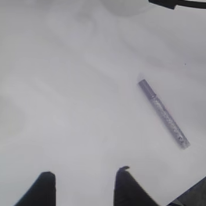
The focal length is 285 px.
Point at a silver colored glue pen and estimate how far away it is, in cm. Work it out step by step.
Position in the image: (164, 114)
Opposite edges: (141, 80), (186, 148)
Apparent span = sqrt((186 - 141)^2 + (148 - 80)^2) = 82 px
Actual span ≈ 13.0 cm
Depth = focal length * actual span / apparent span = 285 * 13.0 / 82 = 45.2 cm
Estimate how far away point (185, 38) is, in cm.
48.6
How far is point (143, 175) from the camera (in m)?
0.449
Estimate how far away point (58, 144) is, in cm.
43.1
